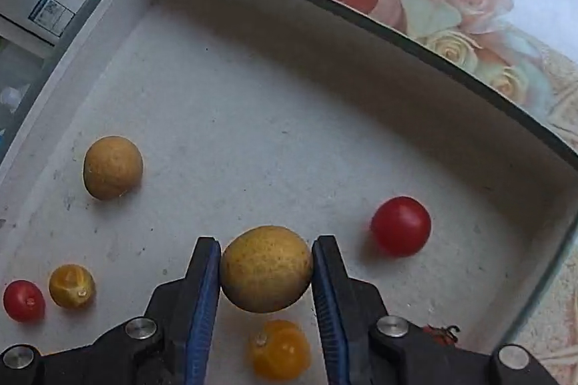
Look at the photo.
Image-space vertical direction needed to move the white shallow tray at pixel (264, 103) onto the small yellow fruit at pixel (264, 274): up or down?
down

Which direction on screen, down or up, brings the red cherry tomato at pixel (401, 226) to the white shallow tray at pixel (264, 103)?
up

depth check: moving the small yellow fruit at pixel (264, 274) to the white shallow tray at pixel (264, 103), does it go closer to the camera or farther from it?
farther

